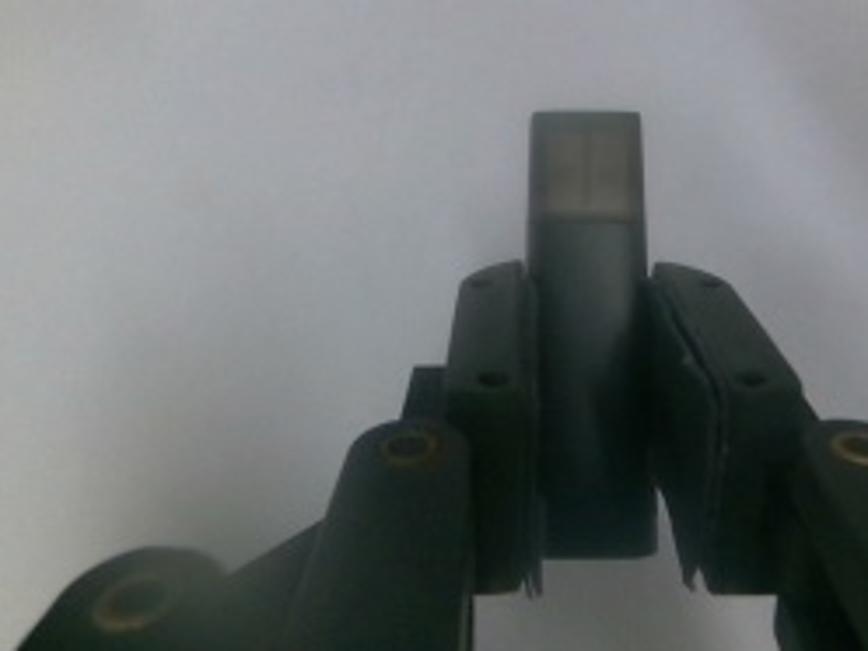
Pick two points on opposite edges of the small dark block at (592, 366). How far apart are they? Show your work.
Real size ≈ 6.4 cm
Opposite edges: (583, 112), (599, 559)
Apparent size = √((599 - 583)² + (559 - 112)²) = 447 px
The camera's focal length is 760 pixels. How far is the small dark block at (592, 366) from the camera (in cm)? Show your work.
Depth = focal length × real size / apparent size = 760 × 6.4 / 447 = 10.9 cm
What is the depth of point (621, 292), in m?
0.10
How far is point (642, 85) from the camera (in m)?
0.17
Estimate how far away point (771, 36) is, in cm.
16.9
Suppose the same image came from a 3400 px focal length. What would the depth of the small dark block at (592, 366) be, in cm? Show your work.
Depth = focal length × real size / apparent size = 3400 × 6.4 / 447 = 48.7 cm
